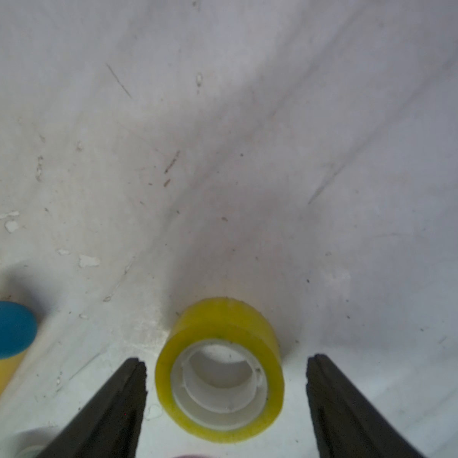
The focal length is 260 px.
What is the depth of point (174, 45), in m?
0.091
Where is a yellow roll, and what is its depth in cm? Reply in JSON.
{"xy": [219, 379], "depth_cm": 11.1}
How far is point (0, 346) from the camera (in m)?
0.098
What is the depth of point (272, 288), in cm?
10.5
